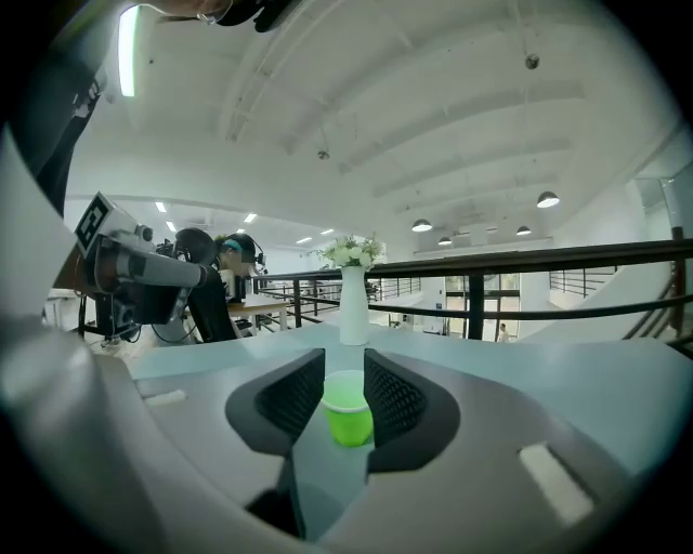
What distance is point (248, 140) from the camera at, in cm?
Looks like 243.4 centimetres.
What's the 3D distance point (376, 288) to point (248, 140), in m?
Looks like 5.066 metres.
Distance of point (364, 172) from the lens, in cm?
I'd say 407.4 centimetres.
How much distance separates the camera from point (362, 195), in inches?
Looks like 183.0 inches.
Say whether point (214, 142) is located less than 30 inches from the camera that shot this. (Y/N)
N
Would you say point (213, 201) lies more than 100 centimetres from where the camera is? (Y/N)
Y
